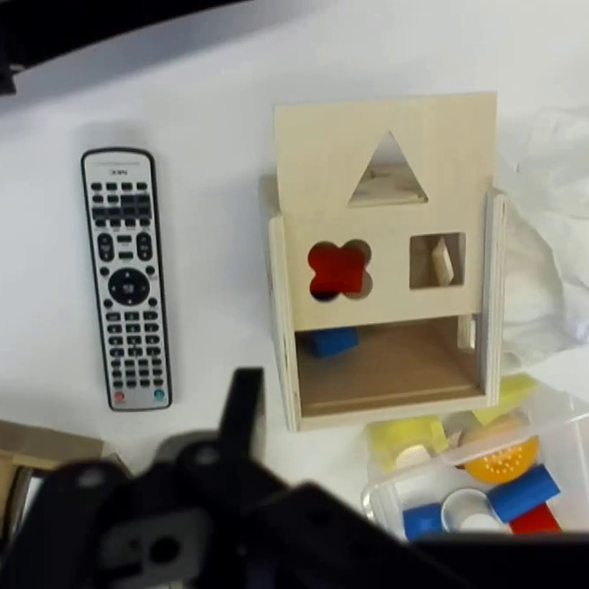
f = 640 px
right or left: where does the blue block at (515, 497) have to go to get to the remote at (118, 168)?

left

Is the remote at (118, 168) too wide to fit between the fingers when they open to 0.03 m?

Yes.

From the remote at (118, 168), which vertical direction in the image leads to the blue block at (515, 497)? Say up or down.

down

